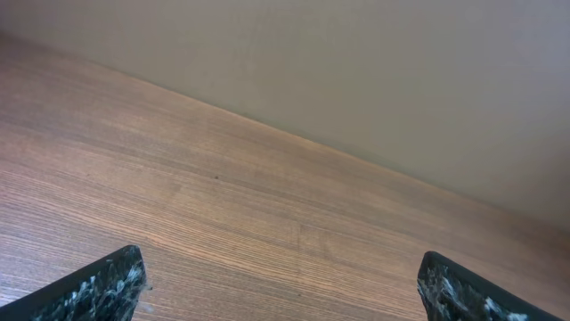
Measured from the camera, the point at x=248, y=259 is 31.0 cm away.
Compared with the point at x=362, y=259, the point at x=364, y=226 is farther from the lens by 6.4 cm.
The camera sees the point at x=62, y=81 at a depth of 46.5 cm.
The offset in depth of the point at x=473, y=87 relative to the point at x=9, y=160 is 27.7 cm.
The scene depth at the point at x=282, y=269 is 31.4 cm.
Straight-line distance, the point at x=362, y=259 to the point at x=282, y=269: 12.0 cm.
